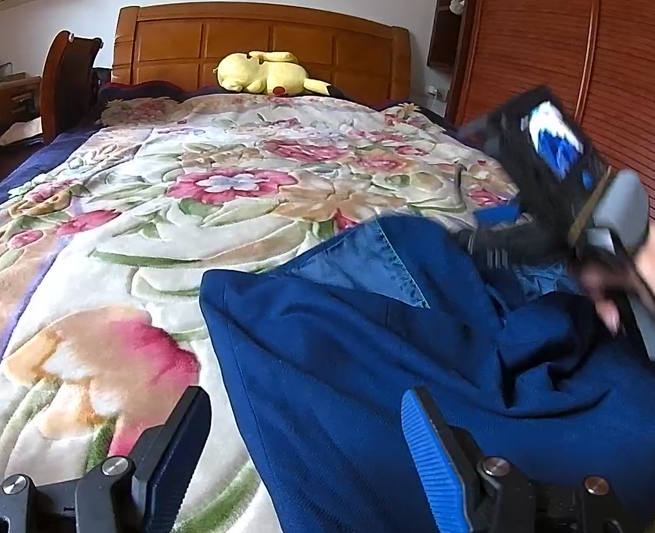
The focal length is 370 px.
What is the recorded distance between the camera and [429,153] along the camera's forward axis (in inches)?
39.10

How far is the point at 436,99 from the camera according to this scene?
1.85m

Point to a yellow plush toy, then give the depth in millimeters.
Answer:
[268,72], 1341 millimeters

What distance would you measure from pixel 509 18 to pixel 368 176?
1.16 m

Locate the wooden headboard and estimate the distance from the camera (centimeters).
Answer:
[256, 42], 140.7 centimeters

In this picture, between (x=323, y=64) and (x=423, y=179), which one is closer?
(x=423, y=179)

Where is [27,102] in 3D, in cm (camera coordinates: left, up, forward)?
(125.4, 75.3, 106.6)

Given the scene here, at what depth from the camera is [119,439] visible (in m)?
0.17

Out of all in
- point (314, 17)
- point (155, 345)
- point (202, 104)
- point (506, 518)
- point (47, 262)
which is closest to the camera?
point (506, 518)

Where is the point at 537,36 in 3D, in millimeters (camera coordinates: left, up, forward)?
(-790, 880, 1012)

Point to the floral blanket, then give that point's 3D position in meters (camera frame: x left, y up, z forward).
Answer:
(148, 237), at (0.202, 0.037, 0.384)

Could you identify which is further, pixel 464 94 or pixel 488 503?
pixel 464 94

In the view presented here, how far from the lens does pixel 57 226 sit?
0.39 m

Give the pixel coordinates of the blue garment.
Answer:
(375, 356)

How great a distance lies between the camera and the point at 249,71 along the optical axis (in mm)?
1305

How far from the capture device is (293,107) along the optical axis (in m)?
1.30

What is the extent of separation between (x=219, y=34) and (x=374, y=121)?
793 millimetres

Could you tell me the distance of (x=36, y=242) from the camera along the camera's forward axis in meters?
0.35

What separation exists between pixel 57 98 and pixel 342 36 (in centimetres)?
127.9

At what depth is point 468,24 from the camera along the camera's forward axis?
1.31 m

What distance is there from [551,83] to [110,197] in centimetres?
135.4
